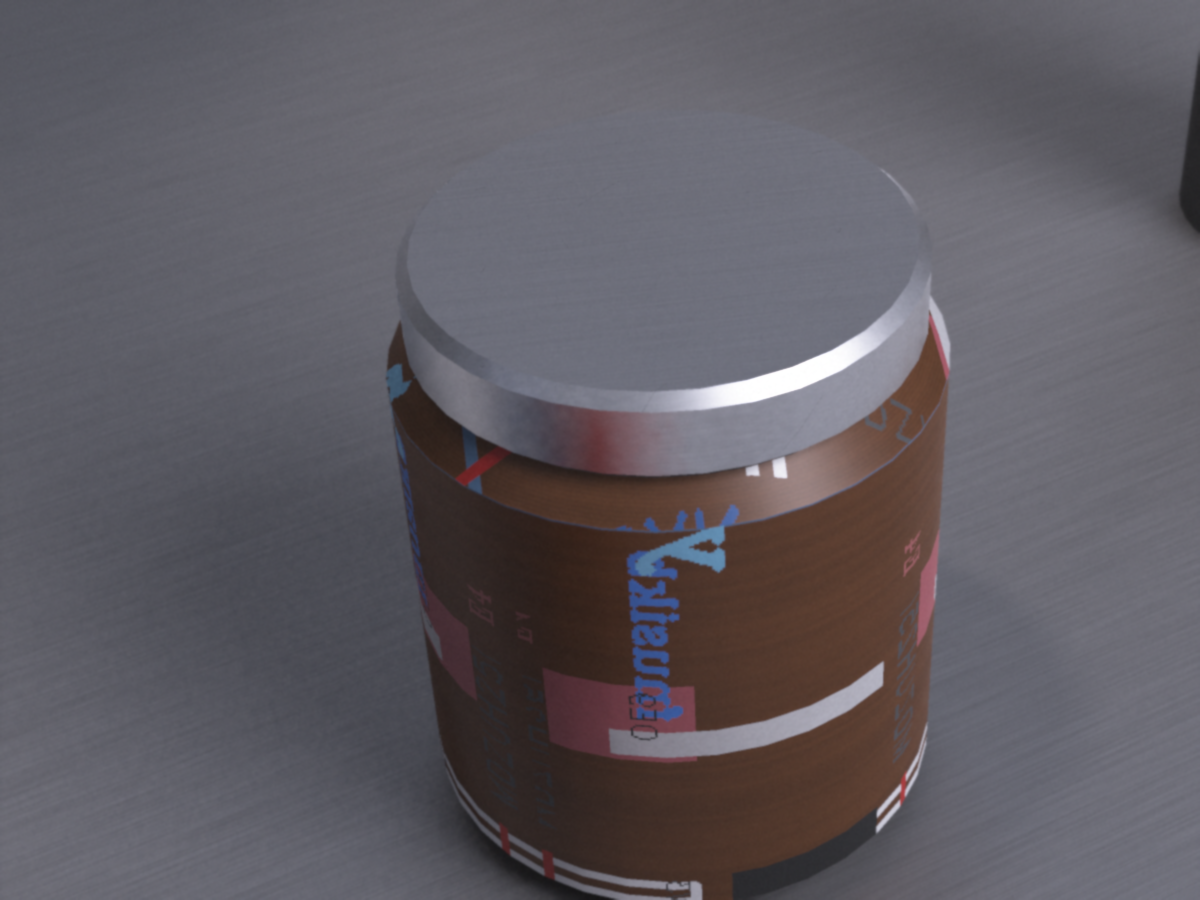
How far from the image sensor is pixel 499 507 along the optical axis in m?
0.293

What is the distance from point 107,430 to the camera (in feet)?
1.488

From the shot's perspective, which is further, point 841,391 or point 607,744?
point 607,744

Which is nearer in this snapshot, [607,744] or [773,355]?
[773,355]

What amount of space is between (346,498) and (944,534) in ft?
0.403

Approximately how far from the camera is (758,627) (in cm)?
29.9

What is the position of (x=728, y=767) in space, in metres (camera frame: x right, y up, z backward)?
(0.020, -0.048, -0.316)

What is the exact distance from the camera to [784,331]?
0.287m

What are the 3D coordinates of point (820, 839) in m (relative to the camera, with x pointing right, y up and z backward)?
(0.036, -0.063, -0.335)

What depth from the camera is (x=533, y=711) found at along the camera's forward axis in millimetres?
317

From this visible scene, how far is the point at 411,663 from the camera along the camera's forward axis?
0.392 meters

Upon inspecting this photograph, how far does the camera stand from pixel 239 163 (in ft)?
1.773

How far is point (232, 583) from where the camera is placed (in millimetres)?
412

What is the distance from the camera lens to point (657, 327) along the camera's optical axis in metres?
0.289

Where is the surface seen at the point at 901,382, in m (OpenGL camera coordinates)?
(0.043, 0.010, -0.297)

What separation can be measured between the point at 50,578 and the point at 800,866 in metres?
0.169

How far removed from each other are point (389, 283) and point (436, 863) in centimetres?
17.9

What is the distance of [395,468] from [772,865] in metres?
0.141

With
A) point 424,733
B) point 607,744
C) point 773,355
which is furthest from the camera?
point 424,733

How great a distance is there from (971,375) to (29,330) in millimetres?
218

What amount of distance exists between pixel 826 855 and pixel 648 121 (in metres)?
0.123

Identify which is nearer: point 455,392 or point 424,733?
point 455,392

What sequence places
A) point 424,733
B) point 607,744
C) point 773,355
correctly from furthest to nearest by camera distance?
point 424,733 > point 607,744 > point 773,355
